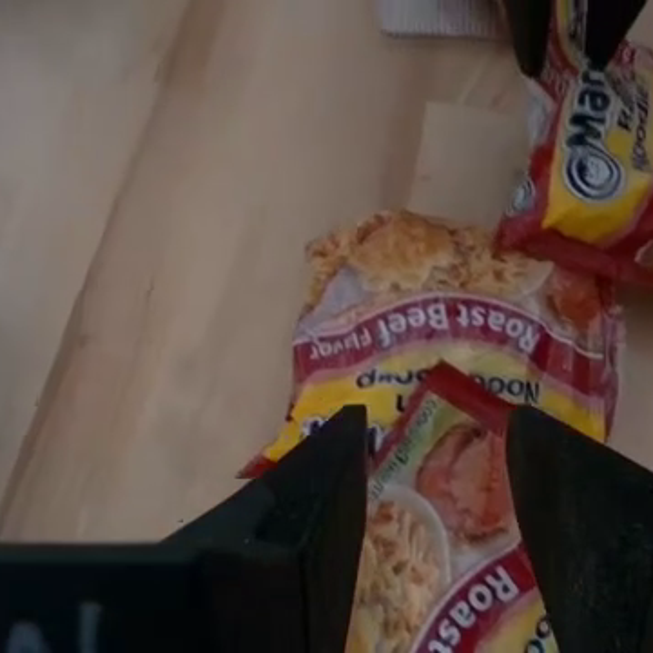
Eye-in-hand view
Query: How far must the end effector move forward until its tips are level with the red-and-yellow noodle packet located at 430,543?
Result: Roughly 0.055 m.
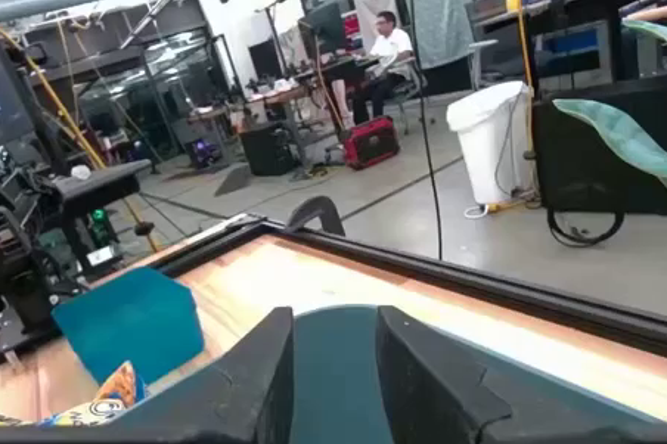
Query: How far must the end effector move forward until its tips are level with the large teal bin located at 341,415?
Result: Roughly 0.124 m.
